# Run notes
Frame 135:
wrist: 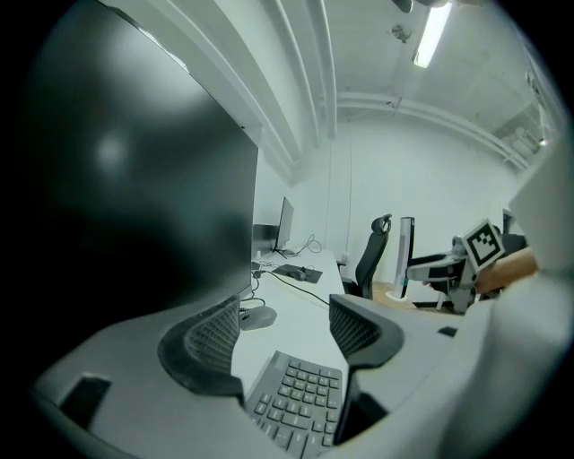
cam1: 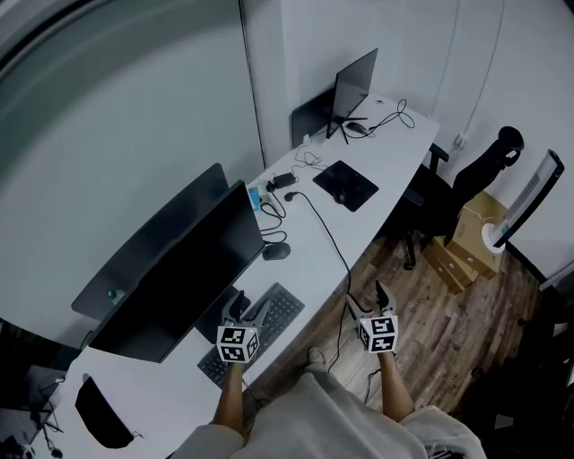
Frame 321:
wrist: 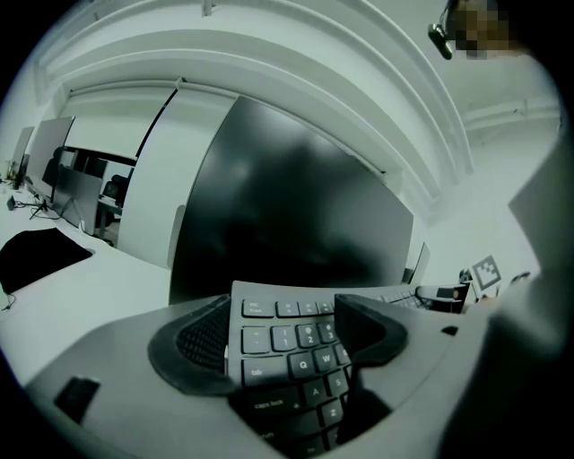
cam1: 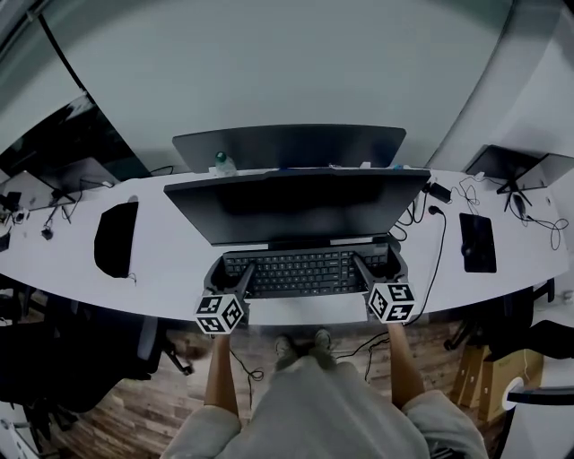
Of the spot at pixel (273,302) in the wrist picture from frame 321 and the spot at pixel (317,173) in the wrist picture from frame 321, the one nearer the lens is the spot at pixel (273,302) in the wrist picture from frame 321.
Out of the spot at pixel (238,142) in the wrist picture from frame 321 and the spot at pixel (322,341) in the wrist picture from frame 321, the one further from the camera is the spot at pixel (238,142) in the wrist picture from frame 321.
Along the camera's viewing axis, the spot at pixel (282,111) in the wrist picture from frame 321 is 0.72 meters out.
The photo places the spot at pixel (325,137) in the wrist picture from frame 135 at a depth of 1.84 meters.
